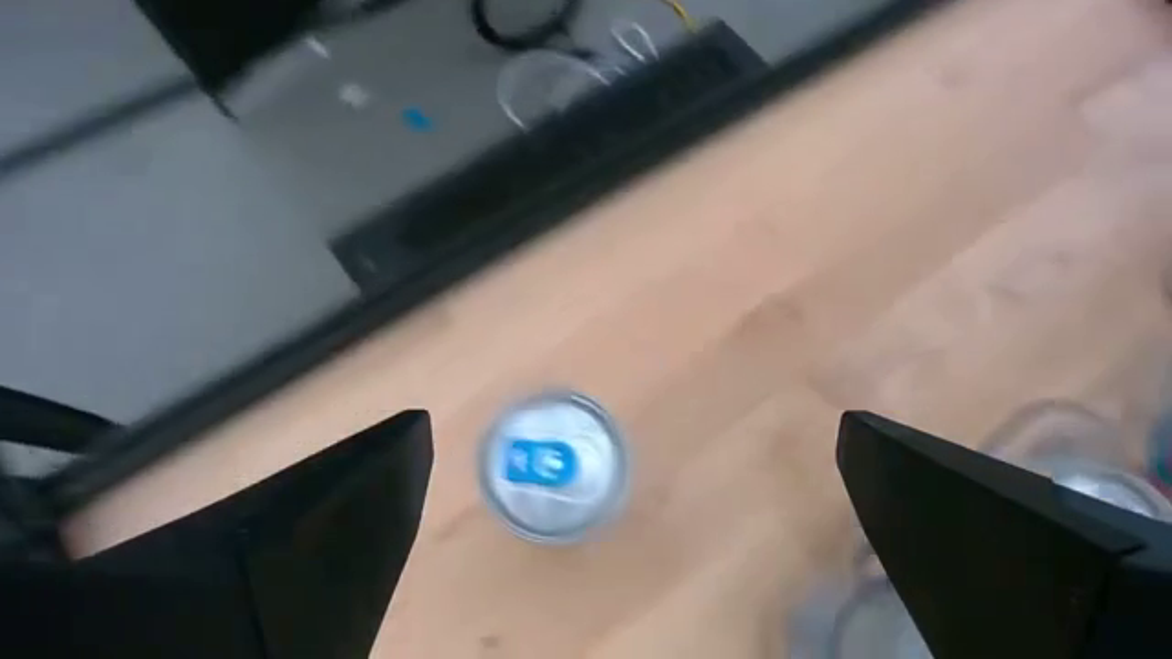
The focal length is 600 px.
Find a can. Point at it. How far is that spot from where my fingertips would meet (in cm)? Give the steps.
Where the fingertips would meet: at (646, 438), depth ≈ 11.0 cm
Can: at (555, 456), depth ≈ 19.6 cm
Ahead = object depth − fingertip depth = 19.6 − 11.0 = 8.6 cm
Right of the fingertips ≈ -2.2 cm
Down from the fingertips ≈ 2.1 cm
Straight-line distance = √(ahead² + right² + down²) = √(8.6² + (-2.2)² + 2.1²) = 9.1 cm
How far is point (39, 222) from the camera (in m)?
1.238
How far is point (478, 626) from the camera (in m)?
0.298
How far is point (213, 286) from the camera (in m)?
1.215
